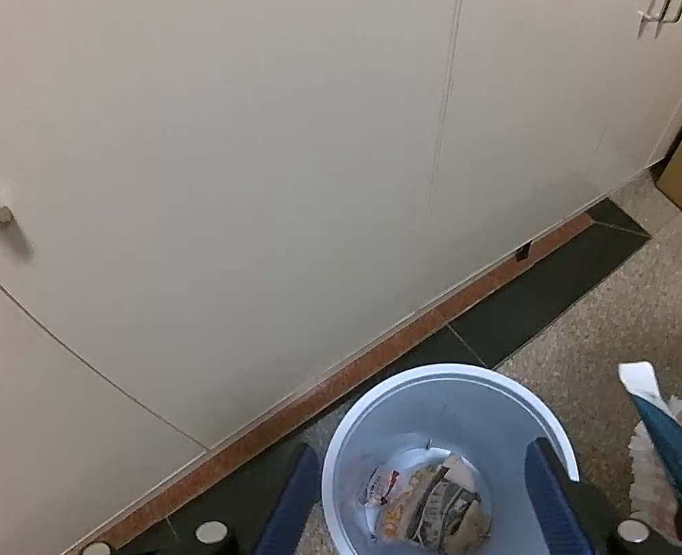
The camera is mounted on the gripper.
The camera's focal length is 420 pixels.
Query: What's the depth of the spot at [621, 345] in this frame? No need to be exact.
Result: Roughly 26 inches.
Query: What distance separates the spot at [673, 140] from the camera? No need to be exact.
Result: About 32 inches.
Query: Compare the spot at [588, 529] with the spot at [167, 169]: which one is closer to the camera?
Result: That's the spot at [588, 529].
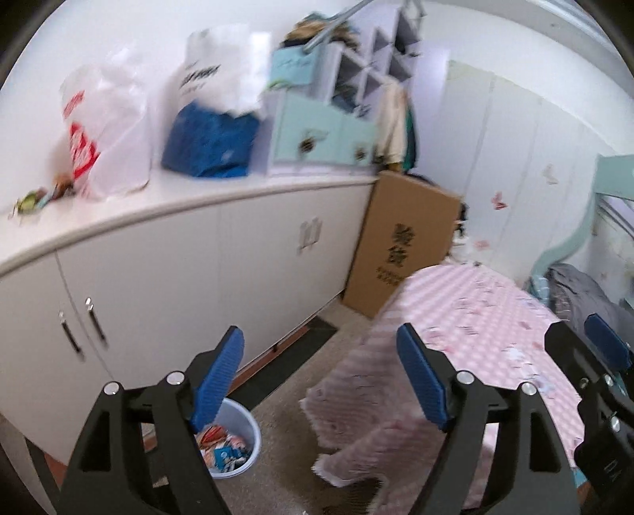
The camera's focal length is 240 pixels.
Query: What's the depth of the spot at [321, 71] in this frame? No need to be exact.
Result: Roughly 28 inches.
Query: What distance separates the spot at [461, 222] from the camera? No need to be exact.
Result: About 57 inches.
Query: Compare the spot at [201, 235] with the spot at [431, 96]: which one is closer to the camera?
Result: That's the spot at [201, 235].
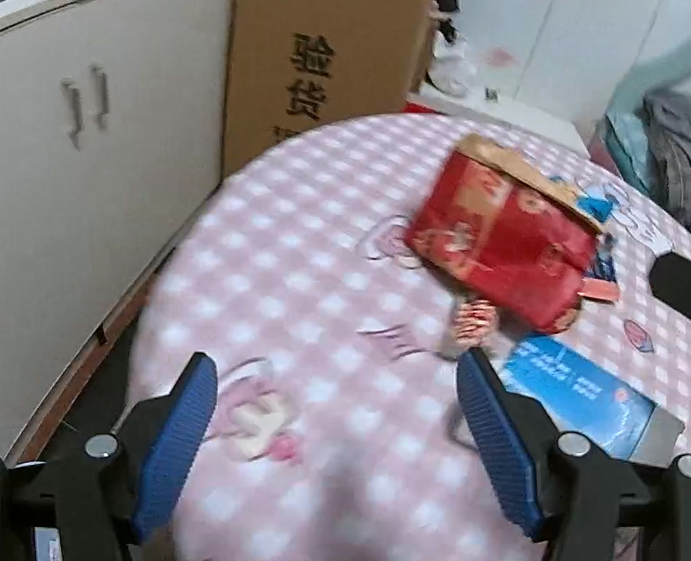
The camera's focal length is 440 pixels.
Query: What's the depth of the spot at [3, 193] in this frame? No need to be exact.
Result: Roughly 19 inches.
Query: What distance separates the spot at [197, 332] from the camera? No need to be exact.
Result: About 8 inches.
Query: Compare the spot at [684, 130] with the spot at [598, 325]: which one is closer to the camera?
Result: That's the spot at [598, 325].
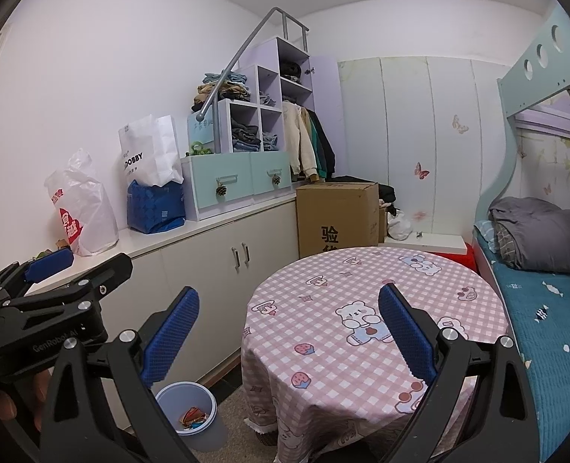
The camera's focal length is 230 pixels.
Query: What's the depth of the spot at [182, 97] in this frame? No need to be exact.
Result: Roughly 45 inches.
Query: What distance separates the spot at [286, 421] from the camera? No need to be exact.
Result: About 11 inches.
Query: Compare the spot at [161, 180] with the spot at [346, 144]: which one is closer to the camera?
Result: That's the spot at [161, 180].
